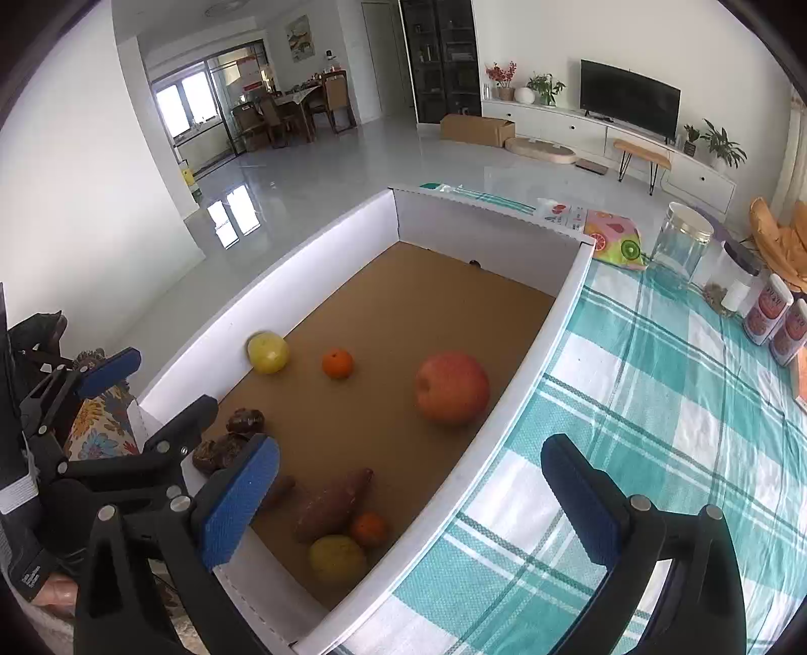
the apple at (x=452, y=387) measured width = 7 cm
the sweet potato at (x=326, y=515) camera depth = 22 cm
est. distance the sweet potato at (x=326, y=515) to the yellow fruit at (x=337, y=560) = 4 cm
